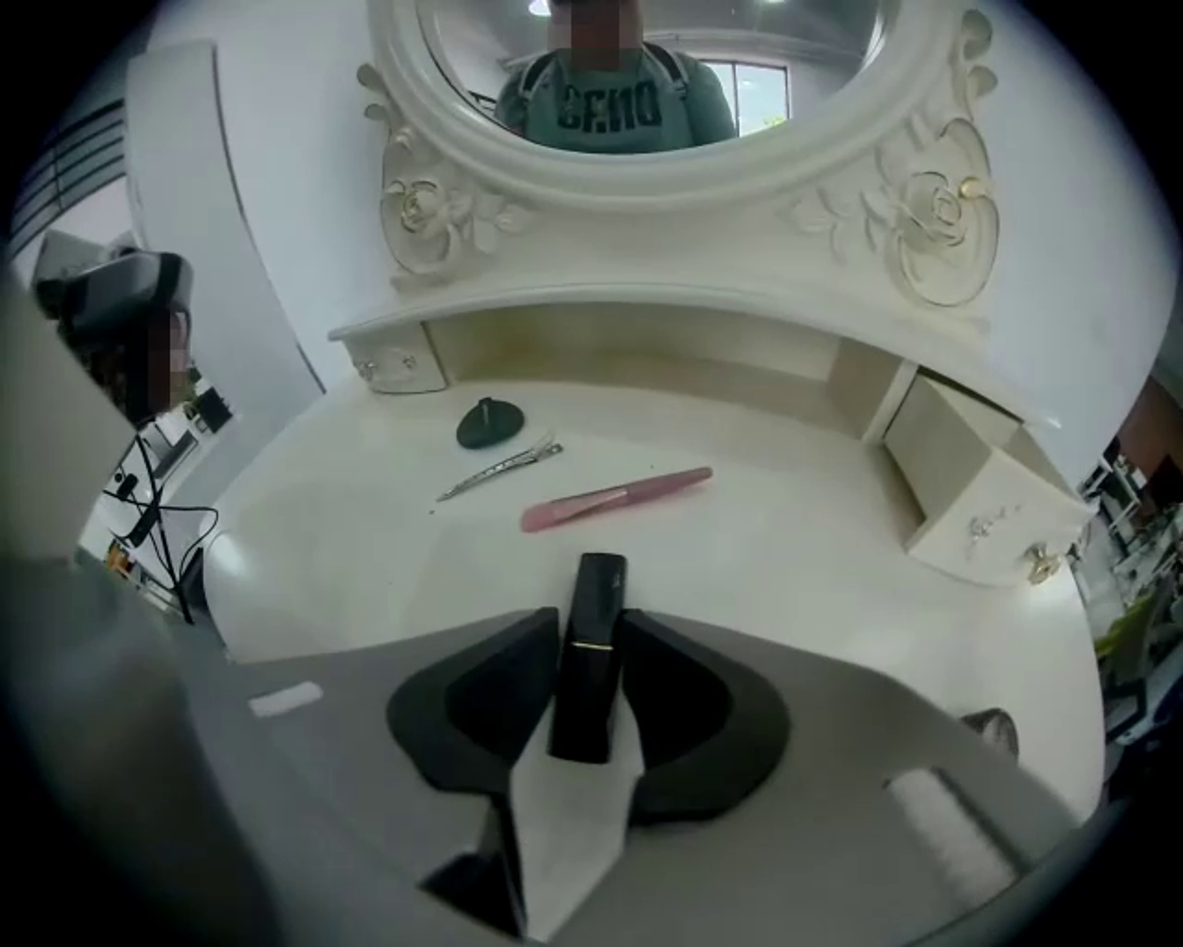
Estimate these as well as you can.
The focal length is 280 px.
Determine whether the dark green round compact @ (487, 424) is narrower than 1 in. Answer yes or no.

No

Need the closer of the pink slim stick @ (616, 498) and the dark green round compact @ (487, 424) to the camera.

pink slim stick

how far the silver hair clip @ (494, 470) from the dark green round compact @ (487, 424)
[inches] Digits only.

1.6

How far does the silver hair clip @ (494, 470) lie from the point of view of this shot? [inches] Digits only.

7.2

